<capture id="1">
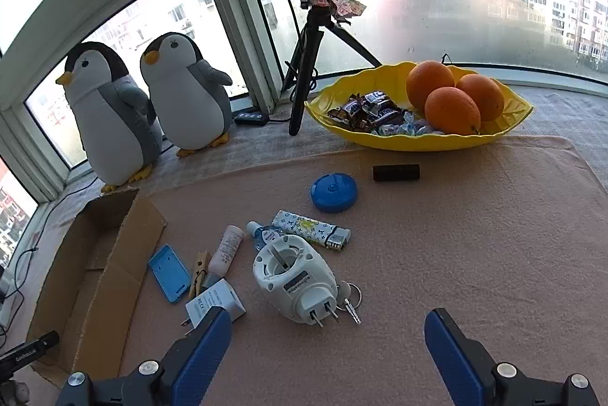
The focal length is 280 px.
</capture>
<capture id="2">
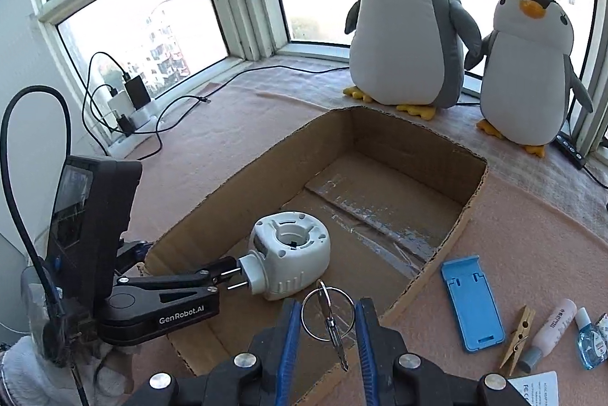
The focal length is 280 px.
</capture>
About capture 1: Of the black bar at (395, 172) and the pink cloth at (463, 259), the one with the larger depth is the black bar.
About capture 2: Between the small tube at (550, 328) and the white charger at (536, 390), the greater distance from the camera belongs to the small tube.
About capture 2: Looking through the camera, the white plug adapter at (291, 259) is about 18.7cm away.
